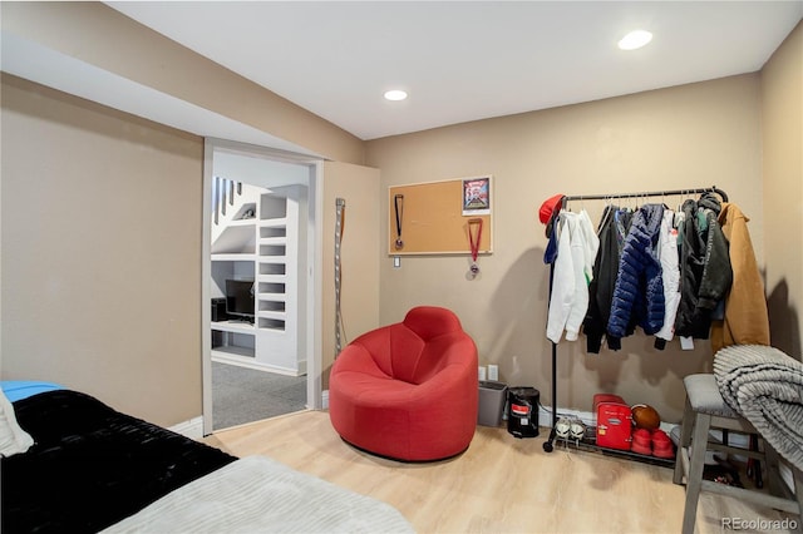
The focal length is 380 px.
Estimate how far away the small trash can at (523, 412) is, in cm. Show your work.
Edge pixels: (523, 386), (523, 437)
Real size ≈ 37.0 cm
Apparent size = 437 - 386 = 51 px
Depth = focal length * real size / apparent size = 380 * 37.0 / 51 = 275.7 cm
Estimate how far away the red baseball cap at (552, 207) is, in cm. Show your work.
Edge pixels: (560, 193), (541, 223)
Real size ≈ 24.0 cm
Apparent size = sqrt((560 - 541)^2 + (223 - 193)^2) = 36 px
Depth = focal length * real size / apparent size = 380 * 24.0 / 36 = 253.3 cm
